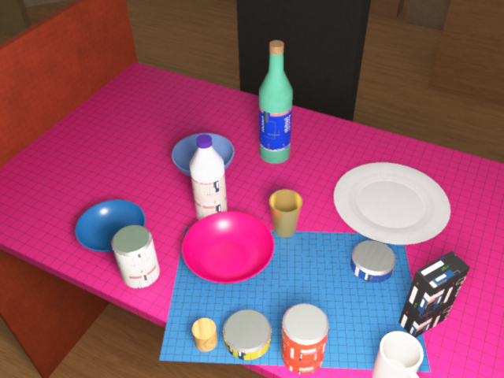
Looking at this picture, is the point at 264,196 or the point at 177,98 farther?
the point at 177,98

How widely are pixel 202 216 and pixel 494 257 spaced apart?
60.6 centimetres

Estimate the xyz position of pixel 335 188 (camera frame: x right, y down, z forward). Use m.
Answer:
(0.192, -0.001, 1.160)

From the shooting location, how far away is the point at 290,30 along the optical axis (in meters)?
2.229

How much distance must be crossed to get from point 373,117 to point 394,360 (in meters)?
2.001

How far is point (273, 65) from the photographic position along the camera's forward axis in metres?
1.083

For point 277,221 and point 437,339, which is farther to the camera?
point 277,221

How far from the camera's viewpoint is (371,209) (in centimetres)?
112.6

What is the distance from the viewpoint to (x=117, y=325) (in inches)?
72.75

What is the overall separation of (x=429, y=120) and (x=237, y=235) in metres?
1.934

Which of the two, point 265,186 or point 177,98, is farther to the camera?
point 177,98

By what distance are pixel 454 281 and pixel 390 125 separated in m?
1.939

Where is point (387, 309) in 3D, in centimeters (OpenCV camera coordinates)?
(25.2, 22.6, 94.8)

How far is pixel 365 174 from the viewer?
3.926 ft

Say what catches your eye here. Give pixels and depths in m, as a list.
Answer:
- box (432, 294): 0.807 m
- bottle (208, 179): 1.011 m

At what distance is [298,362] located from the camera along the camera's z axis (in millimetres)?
831

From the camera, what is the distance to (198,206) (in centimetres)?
107.9

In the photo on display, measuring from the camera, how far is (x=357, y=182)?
1180 mm
